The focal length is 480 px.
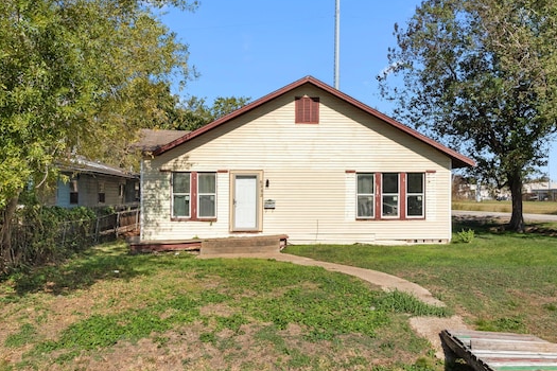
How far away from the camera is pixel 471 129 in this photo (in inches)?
913

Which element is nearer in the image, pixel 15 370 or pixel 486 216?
pixel 15 370

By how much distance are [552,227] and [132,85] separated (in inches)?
861

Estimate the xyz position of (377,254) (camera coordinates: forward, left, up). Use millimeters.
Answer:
(13725, -2846, -2004)

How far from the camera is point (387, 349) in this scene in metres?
6.57

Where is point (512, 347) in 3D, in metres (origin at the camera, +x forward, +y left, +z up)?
(6.08, -3.03, -2.09)

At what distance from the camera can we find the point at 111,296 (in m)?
8.81

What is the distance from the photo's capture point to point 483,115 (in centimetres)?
2262

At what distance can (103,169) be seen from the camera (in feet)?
77.4

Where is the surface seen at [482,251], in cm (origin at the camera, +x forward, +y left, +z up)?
(1489, -641, -209)

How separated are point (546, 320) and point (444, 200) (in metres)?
8.82

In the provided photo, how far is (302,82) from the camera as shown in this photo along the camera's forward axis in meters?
15.8

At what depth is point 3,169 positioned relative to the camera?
22.3ft

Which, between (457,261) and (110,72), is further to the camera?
(457,261)

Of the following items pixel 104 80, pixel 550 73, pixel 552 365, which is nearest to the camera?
pixel 552 365

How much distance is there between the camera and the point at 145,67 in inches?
495

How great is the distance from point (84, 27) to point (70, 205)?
1473 centimetres

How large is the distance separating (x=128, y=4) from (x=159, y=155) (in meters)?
4.95

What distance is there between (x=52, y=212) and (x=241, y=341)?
889 centimetres

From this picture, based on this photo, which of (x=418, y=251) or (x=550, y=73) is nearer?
(x=418, y=251)

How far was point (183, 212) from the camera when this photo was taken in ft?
52.7

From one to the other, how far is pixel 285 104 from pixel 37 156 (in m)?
10.1

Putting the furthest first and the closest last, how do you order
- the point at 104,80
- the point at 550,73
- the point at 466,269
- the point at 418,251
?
the point at 550,73
the point at 418,251
the point at 466,269
the point at 104,80
